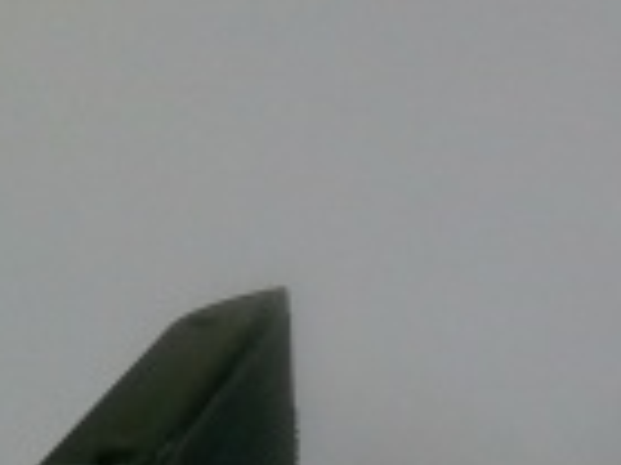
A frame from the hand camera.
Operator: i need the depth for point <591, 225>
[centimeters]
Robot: Point <591, 225> sits about 23.9 centimeters away.
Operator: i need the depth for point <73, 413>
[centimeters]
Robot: Point <73, 413> sits about 22.3 centimeters away.
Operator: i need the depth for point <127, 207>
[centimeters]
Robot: Point <127, 207> sits about 27.2 centimeters away.
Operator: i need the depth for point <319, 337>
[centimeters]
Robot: Point <319, 337> sits about 22.7 centimeters away.
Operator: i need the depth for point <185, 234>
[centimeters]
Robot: Point <185, 234> sits about 26.1 centimeters away.
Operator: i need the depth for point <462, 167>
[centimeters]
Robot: Point <462, 167> sits about 26.3 centimeters away.
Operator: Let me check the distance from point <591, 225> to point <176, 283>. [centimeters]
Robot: Roughly 10.4 centimeters in a straight line.
